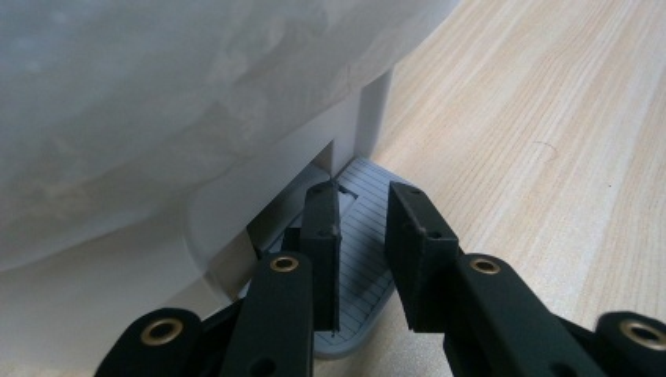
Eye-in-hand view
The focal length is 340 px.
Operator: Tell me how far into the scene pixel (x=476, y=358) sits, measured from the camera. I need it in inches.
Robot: approximately 2.3 in
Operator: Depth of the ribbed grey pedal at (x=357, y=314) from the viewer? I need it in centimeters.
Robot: approximately 9.1 cm
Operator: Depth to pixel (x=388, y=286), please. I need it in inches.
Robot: approximately 3.7 in
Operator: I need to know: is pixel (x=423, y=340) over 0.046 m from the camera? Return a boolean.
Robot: true
